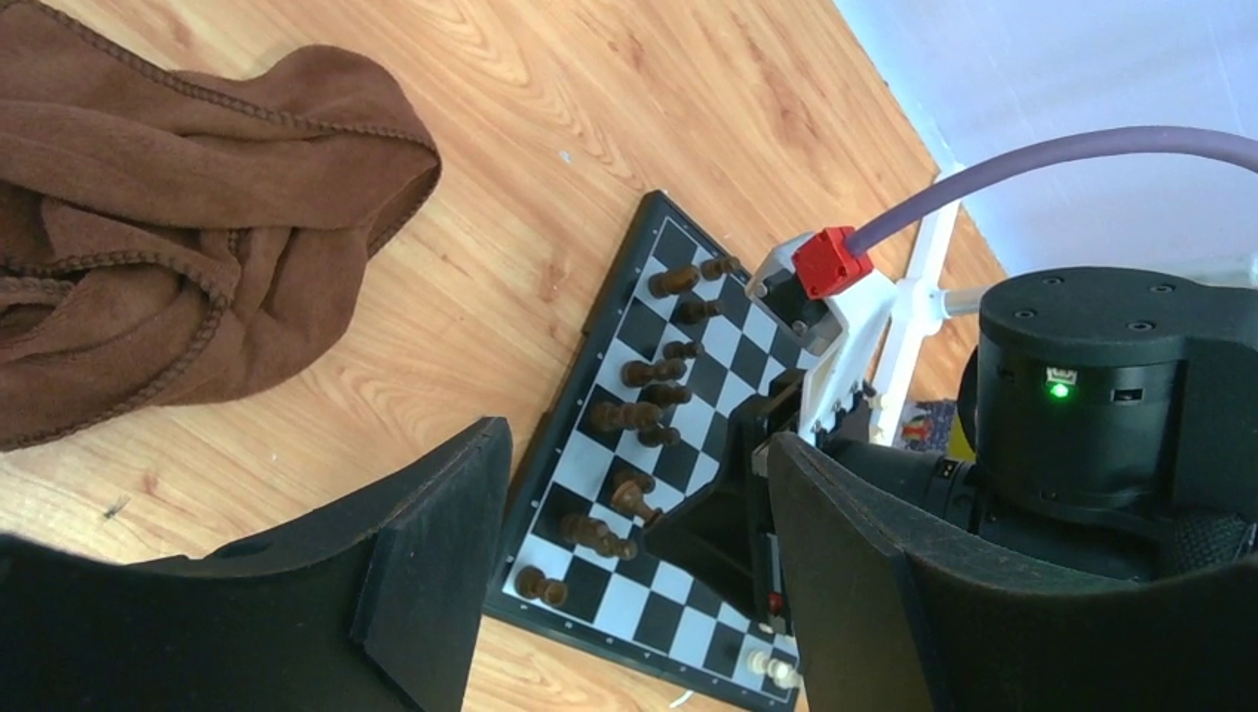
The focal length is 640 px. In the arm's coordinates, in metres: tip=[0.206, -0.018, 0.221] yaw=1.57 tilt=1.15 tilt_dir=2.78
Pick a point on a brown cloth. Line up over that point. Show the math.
Brown cloth: at (206, 193)
Where the gripper would land: (374, 447)
Offset right in the picture ≈ -0.084 m
Offset up in the picture ≈ 0.097 m
Picture right, in the arm's axes = (cos(yaw), sin(yaw)) = (cos(1.57), sin(1.57)) = (0.001, 1.000)
Picture up, in the arm's axes = (-sin(yaw), cos(yaw)) = (-1.000, 0.001)
Move = offset right × picture right + offset up × picture up = -0.084 × (0.001, 1.000) + 0.097 × (-1.000, 0.001) = (-0.097, -0.084) m
Goal = tip + move = (0.206, -0.018) + (-0.097, -0.084) = (0.109, -0.102) m
Length of the move = √((-0.097)² + (-0.084)²) = 0.128 m
Lined up before the move (within 0.02 m)? 0.128 ≥ 0.02, so no
